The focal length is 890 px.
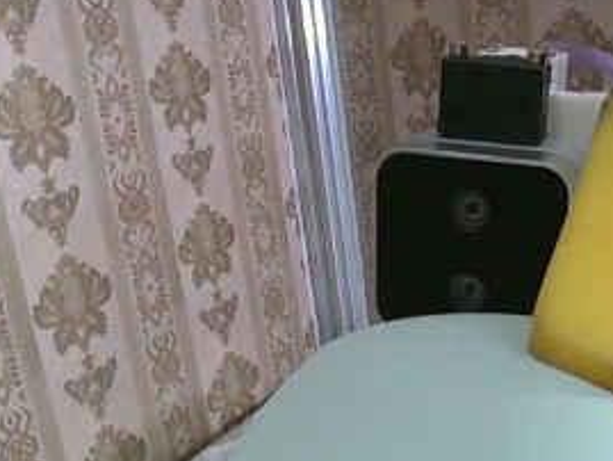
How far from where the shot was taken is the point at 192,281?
772 millimetres

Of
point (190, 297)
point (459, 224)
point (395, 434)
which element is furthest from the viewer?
point (190, 297)

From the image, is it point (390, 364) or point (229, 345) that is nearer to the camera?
point (390, 364)

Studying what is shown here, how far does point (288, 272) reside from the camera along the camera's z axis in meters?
0.873

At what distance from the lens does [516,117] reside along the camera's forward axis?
18.2cm

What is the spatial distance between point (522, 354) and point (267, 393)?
0.785m

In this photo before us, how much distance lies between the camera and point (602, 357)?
8.1 cm

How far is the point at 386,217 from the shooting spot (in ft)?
0.621

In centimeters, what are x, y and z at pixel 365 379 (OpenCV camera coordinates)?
(0.6, 1.4, 8.2)

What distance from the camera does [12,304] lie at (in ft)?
2.090

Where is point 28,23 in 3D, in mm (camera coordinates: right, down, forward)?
(-184, -139, 636)

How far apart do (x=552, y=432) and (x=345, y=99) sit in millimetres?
793

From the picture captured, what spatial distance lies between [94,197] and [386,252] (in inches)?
20.70

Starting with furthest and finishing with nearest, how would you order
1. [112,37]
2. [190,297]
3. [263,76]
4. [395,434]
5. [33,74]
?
[263,76] → [190,297] → [112,37] → [33,74] → [395,434]

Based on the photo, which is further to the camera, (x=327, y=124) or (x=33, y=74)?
(x=327, y=124)

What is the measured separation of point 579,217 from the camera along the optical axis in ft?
0.303

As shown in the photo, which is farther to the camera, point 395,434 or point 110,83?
point 110,83

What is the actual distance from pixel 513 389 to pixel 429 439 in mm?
12

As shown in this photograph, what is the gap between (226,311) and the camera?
2.650 ft

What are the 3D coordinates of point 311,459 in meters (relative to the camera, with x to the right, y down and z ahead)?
(0.000, 0.018, 0.071)

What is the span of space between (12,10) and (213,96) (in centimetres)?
19.5

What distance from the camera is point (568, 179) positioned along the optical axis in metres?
0.172
